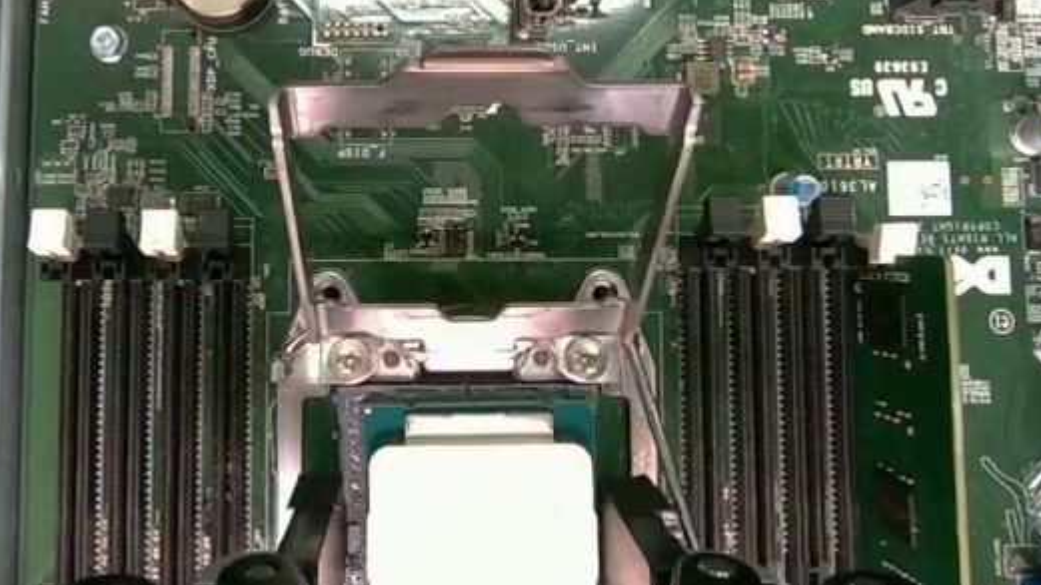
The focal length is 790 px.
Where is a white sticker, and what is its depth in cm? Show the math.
Pixel: (920, 192)
Edges: (888, 188), (950, 188)
Size in the image = 950 - 888 = 62 px
Real size ≈ 1.3 cm
Distance from the camera = focal length × real size / size in the image = 790 × 1.3 / 62 = 16.6 cm
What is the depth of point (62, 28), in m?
0.165
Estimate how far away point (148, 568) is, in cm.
15.5
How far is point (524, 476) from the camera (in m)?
0.145
